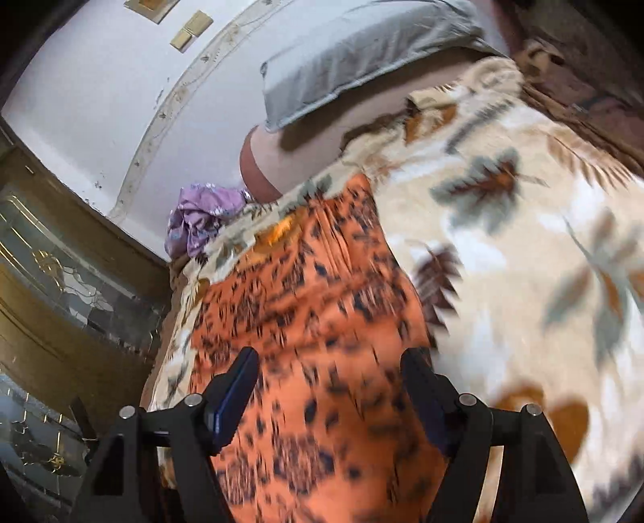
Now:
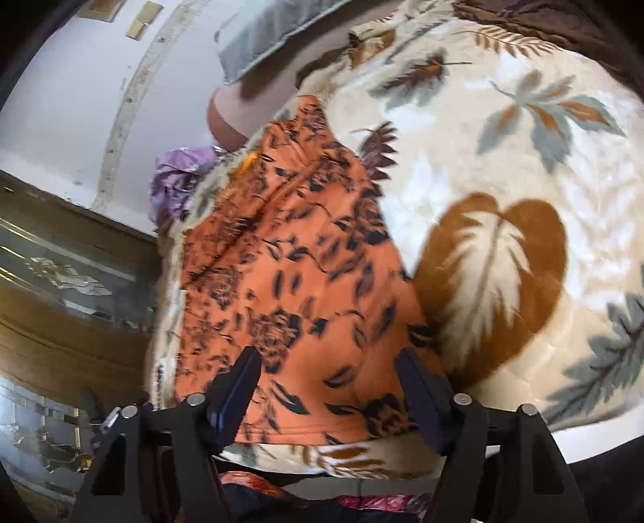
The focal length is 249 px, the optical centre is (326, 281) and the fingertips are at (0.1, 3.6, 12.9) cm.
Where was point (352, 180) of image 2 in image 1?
[407, 324]
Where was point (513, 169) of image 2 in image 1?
[569, 358]
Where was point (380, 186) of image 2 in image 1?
[437, 340]
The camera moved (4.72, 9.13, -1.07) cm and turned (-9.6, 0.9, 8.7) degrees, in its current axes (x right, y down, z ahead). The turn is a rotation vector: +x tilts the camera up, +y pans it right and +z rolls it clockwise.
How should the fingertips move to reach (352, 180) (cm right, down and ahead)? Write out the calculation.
Match in image 1: (407, 324)
Lens distortion: too large to triangulate
Depth by eye ≈ 22.7 cm
Right of the camera ≈ 2.6 cm
Down from the camera ≈ -9.9 cm
From the fingertips = (right, down, depth) - fingertips = (2.6, -9.9, 22.7) - (0.1, 3.6, 12.9) = (2.5, -13.5, 9.8) cm
Would the fingertips close on that exact spot? no
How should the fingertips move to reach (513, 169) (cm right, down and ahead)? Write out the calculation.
Match in image 1: (569, 358)
Lens distortion: too large to triangulate
Depth by eye ≈ 12.7 cm
Right of the camera ≈ 13.6 cm
Down from the camera ≈ -8.1 cm
From the fingertips = (right, down, depth) - fingertips = (13.6, -8.1, 12.7) - (0.1, 3.6, 12.9) = (13.5, -11.7, -0.2) cm
Would the fingertips close on that exact spot? no
